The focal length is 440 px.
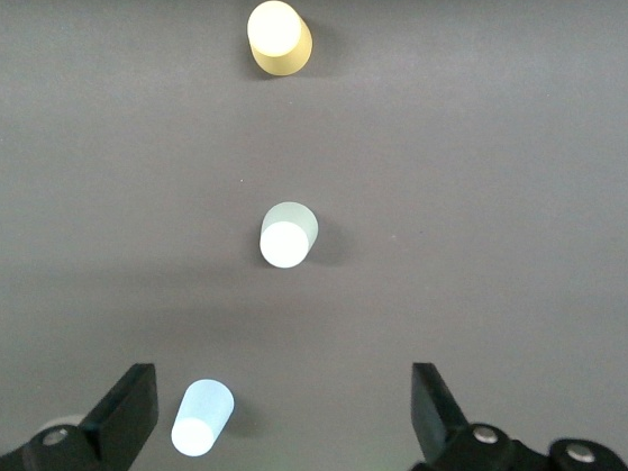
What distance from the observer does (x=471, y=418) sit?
654 millimetres

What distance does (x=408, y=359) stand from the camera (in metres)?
0.634

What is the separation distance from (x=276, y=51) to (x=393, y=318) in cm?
38.5

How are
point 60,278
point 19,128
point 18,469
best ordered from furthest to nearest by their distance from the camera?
point 60,278 > point 19,128 > point 18,469

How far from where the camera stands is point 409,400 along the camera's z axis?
650 mm

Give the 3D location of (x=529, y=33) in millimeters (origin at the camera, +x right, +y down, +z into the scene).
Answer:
(264, -248, 528)

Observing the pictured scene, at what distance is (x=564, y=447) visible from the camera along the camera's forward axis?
10.3 centimetres

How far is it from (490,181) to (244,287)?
362 mm

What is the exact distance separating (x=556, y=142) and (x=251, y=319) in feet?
1.551

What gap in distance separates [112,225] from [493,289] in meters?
0.535

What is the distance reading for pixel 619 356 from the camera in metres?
0.624

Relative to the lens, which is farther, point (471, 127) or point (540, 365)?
point (540, 365)

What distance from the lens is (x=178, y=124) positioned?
0.563 meters

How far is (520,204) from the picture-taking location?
0.577 m

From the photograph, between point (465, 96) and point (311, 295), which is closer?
point (465, 96)

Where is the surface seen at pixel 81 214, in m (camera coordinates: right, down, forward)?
(-0.324, -0.030, 0.594)

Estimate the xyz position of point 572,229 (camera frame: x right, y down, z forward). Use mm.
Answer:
(344, -8, 584)

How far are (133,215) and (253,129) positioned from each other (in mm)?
205

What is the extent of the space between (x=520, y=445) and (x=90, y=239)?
2.020ft

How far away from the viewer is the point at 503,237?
0.588m

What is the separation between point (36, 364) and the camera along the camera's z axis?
0.650 meters

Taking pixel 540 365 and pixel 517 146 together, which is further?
pixel 540 365

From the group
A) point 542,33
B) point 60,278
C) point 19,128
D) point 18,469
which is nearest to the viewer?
point 18,469
